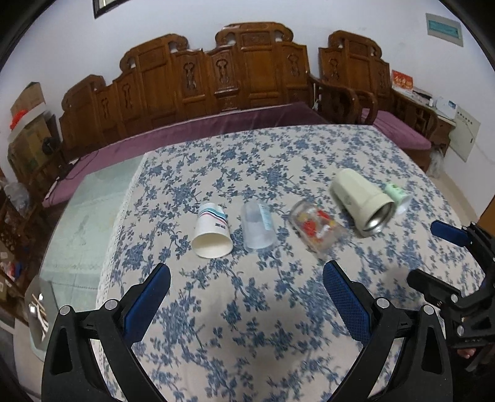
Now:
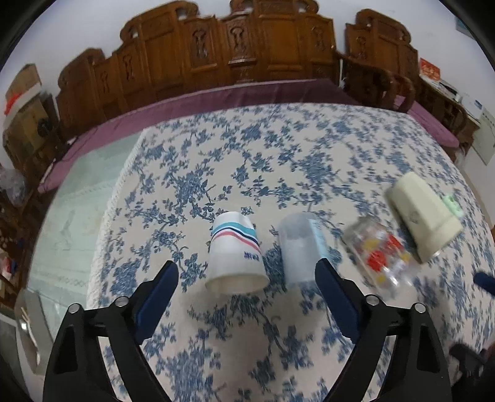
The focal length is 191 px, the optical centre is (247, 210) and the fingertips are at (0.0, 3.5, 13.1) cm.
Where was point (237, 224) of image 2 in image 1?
[212, 209]
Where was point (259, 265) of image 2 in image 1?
[225, 231]
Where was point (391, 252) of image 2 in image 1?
[320, 221]
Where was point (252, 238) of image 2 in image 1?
[222, 218]
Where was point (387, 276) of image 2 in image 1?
[317, 238]
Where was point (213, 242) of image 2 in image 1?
[197, 222]
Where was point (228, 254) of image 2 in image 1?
[205, 224]
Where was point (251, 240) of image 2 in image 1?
[221, 218]
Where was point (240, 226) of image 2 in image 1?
[214, 210]
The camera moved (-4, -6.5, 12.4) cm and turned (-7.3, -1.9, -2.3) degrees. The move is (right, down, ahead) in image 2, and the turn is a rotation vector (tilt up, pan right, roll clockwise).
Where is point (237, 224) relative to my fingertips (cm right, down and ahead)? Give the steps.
Same point in image 1: (212, 209)
Lens distortion: small
With the camera's turn undone = (212, 209) rotated by (7.3, 1.9, 2.3) degrees = (219, 183)
Parallax in y = 183 - 224 = -41 px
Pixels from centre = 183 - 210 = -27 px
Depth = (focal length · move down - pixels from centre · move ahead) / parallax = (191 · (-6.5) - (-27) · 12.4) / (-41) = (-1241.5 - (-334.8)) / (-41) = -906.7 / (-41) = 22.1 cm
Right of the camera = (x - centre x) · depth / focal length = (237 - 247) · 22.1 / 191 = -1.2 cm
Down from the camera = (y - centre y) · depth / focal length = (224 - 210) · 22.1 / 191 = 1.6 cm
Offset = (right, down, depth) - fingertips = (-1.2, 1.6, 22.1) - (0.0, 3.5, 13.1) = (-1.2, -1.9, 9.0) cm
Between the fingers? no
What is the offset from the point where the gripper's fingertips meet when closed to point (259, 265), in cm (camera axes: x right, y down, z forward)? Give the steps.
Same point in image 1: (225, 231)
Lens distortion: small
With the camera's turn undone = (225, 231) rotated by (7.3, 1.9, 2.3) degrees = (231, 206)
Parallax in y = 206 - 265 = -59 px
Pixels from centre = 206 - 210 = -4 px
Depth = (focal length · move down - pixels from centre · move ahead) / parallax = (191 · (-6.5) - (-4) · 12.4) / (-59) = (-1241.5 - (-49.6)) / (-59) = -1191.9 / (-59) = 20.2 cm
Right of the camera ≈ 1.3 cm
Down from the camera ≈ 6.0 cm
Offset = (right, down, depth) - fingertips = (1.3, 6.0, 20.2) - (0.0, 3.5, 13.1) = (1.3, 2.5, 7.1) cm
Between the fingers? no
